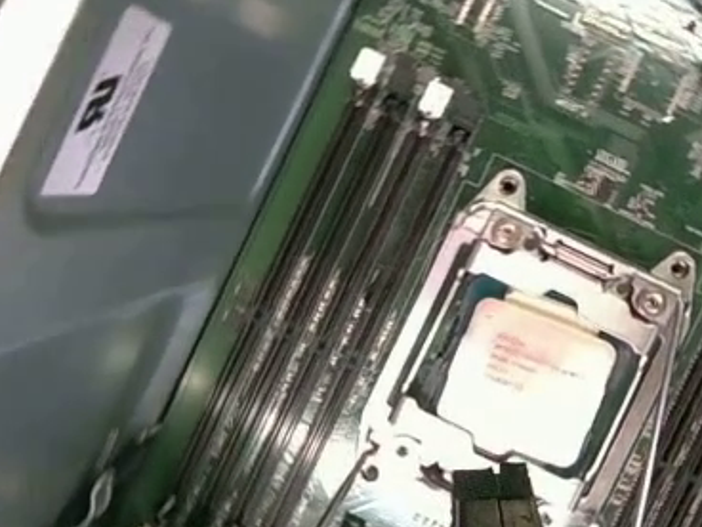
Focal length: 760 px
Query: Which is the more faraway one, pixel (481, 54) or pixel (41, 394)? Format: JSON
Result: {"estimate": "pixel (481, 54)"}
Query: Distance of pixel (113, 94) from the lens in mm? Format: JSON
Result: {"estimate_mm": 117}
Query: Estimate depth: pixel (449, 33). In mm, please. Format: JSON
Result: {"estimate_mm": 216}
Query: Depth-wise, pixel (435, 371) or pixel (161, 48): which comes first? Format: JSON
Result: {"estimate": "pixel (161, 48)"}
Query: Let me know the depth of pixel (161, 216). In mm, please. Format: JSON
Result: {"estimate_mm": 162}
